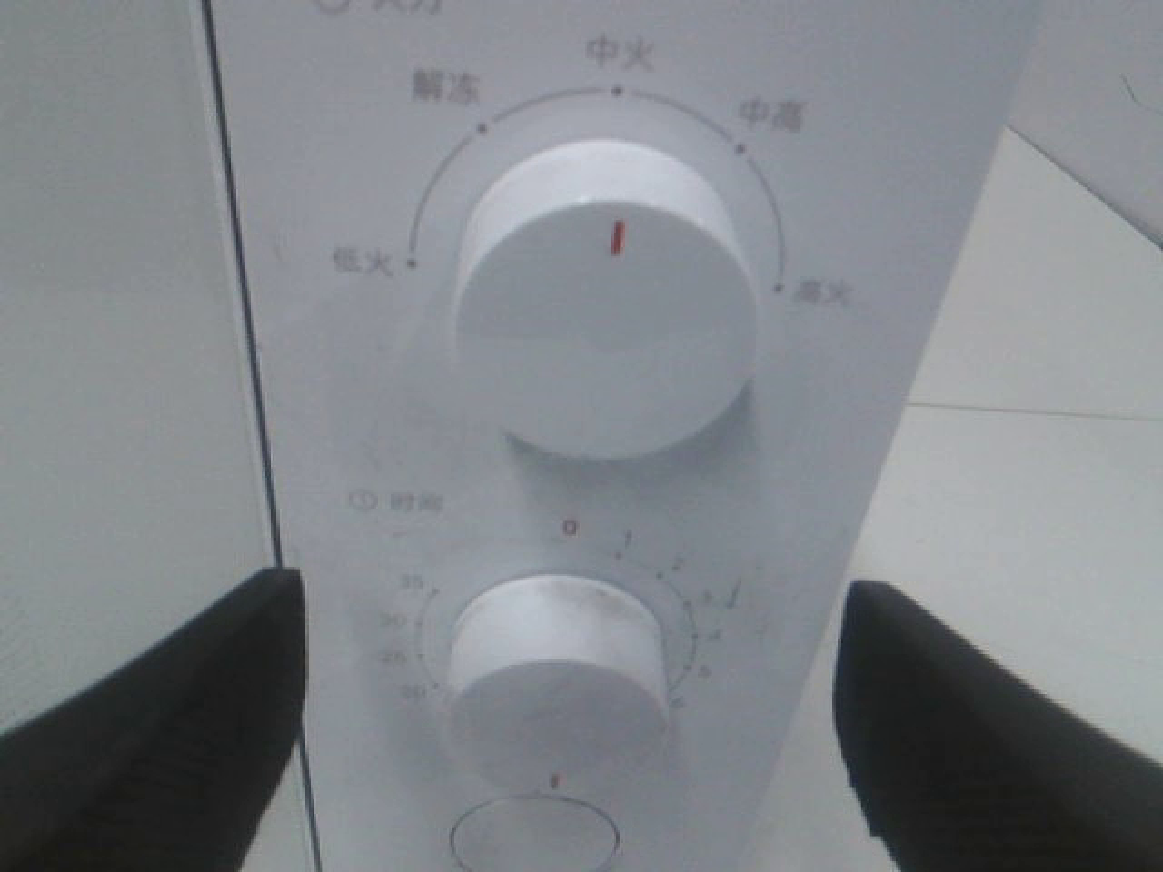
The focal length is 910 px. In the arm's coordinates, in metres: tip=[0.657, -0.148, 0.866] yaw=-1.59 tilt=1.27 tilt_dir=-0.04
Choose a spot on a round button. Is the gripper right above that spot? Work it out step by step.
Round button: pixel (538, 838)
Going straight down, the gripper lands: below the picture
Offset right in the picture ~ 0.000 m
Offset up in the picture ~ 0.019 m
Picture right, in the arm's axes = (cos(yaw), sin(yaw)) = (cos(-1.59), sin(-1.59)) = (-0.019, -1.000)
Picture up, in the arm's axes = (-sin(yaw), cos(yaw)) = (1.000, -0.019)
Move = offset right * picture right + offset up * picture up = 0.000 * (-0.019, -1.000) + 0.019 * (1.000, -0.019) = (0.019, 0.000) m
New position = tip + move = (0.657, -0.148) + (0.019, 0.000) = (0.676, -0.148) m
Distance to move = sqrt(0.019**2 + 0.000**2) = 0.019 m
Lined up (within 0.02 m)? 0.019 < 0.02, so yes
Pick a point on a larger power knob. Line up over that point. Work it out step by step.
Larger power knob: pixel (604, 302)
Going straight down, the gripper lands: below the picture
Offset right in the picture ~ -0.002 m
Offset up in the picture ~ 0.015 m
Picture right, in the arm's axes = (cos(yaw), sin(yaw)) = (cos(-1.59), sin(-1.59)) = (-0.019, -1.000)
Picture up, in the arm's axes = (-sin(yaw), cos(yaw)) = (1.000, -0.019)
Move = offset right * picture right + offset up * picture up = -0.002 * (-0.019, -1.000) + 0.015 * (1.000, -0.019) = (0.015, 0.002) m
New position = tip + move = (0.657, -0.148) + (0.015, 0.002) = (0.672, -0.146) m
Distance to move = sqrt(0.015**2 + 0.002**2) = 0.015 m
Lined up before moving (within 0.02 m)? 0.015 < 0.02, so yes
